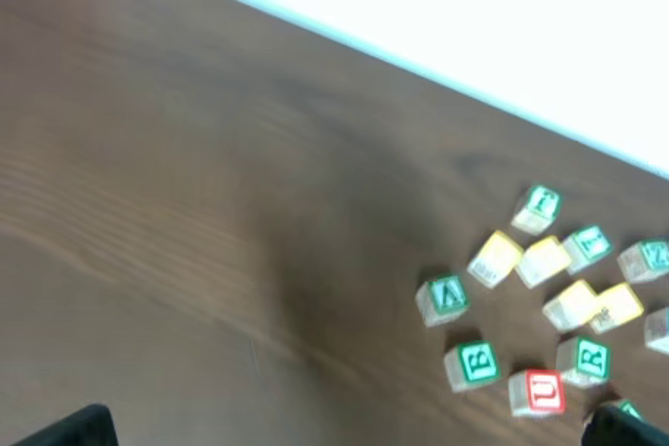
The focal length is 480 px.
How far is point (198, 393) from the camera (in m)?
0.359
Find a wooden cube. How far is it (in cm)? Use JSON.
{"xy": [471, 367], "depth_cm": 37.0}
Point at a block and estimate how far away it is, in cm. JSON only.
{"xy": [498, 257], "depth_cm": 41.4}
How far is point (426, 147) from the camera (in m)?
0.491
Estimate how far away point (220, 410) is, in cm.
35.7
